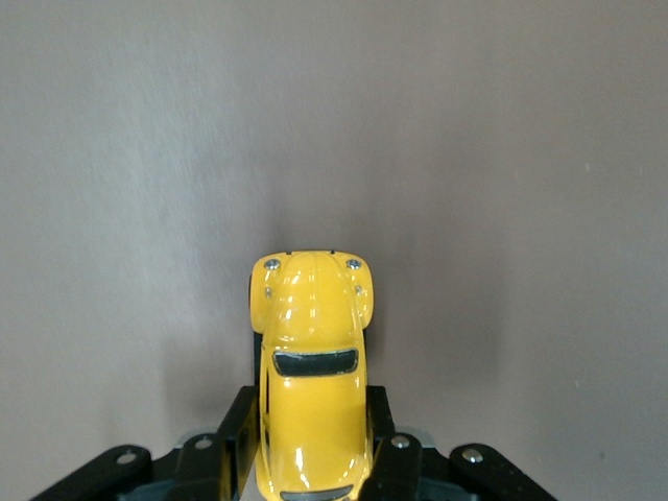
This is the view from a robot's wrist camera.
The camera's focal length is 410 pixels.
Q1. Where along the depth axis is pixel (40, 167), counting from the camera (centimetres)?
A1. It's 15.3 cm away.

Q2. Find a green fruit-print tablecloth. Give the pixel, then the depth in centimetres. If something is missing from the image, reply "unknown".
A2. unknown

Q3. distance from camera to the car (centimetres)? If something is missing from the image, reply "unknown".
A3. The camera is 13.5 cm from the car.

